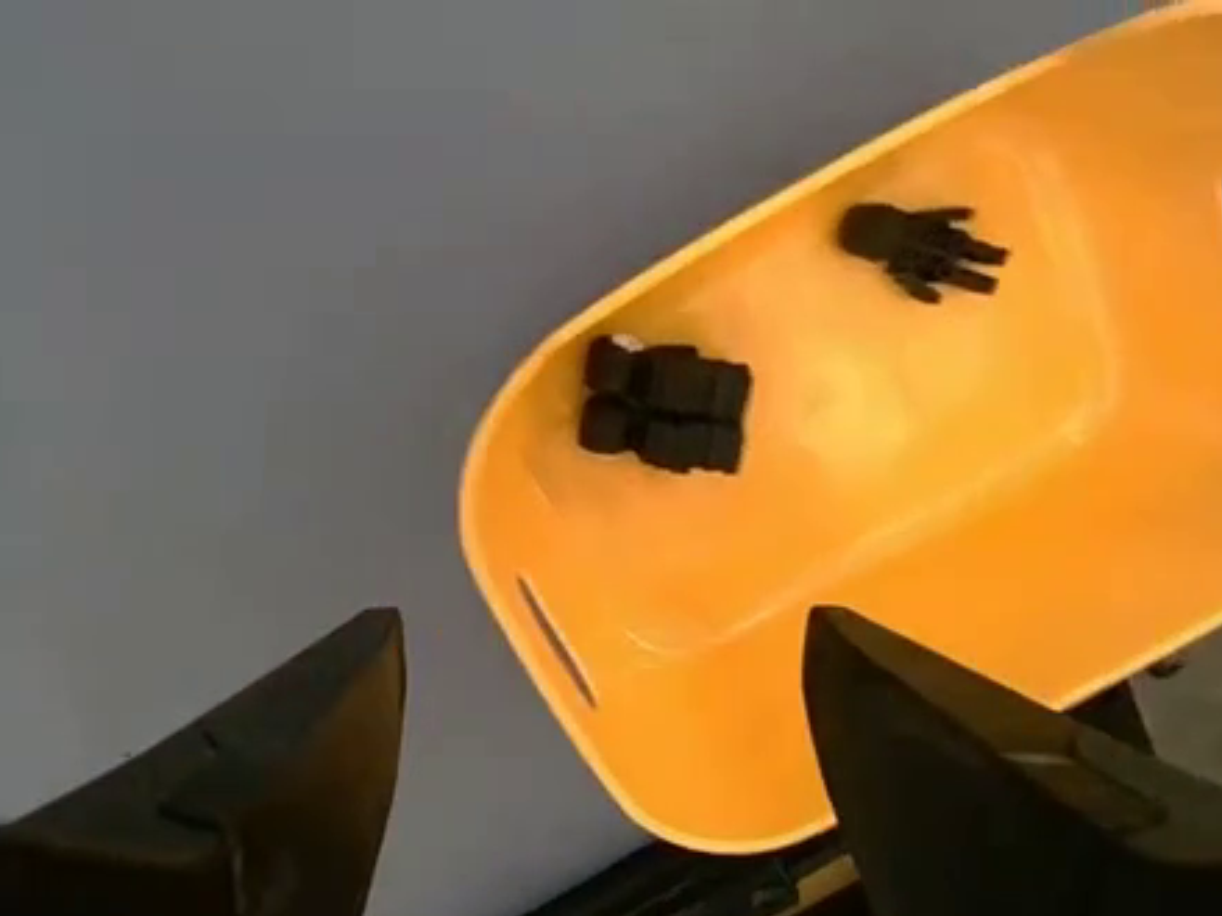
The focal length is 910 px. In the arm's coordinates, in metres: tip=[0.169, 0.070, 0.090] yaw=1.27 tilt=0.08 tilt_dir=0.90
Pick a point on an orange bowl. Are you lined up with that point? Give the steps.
Orange bowl: pixel (1145, 561)
Where the gripper would land: (543, 415)
Gap right in the picture ≈ 0.117 m
Gap up in the picture ≈ -0.020 m
Picture right, in the arm's axes = (cos(yaw), sin(yaw)) = (cos(1.27), sin(1.27)) = (0.296, 0.955)
Picture up, in the arm's axes = (-sin(yaw), cos(yaw)) = (-0.955, 0.296)
Move = gap right × picture right + gap up × picture up = 0.117 × (0.296, 0.955) + (-0.020) × (-0.955, 0.296) = (0.054, 0.106) m
New position = tip + move = (0.169, 0.070) + (0.054, 0.106) = (0.223, 0.176) m
Distance to move = √(0.054² + 0.106²) = 0.119 m
Lined up (within 0.02 m)? 0.119 ≥ 0.02, so no
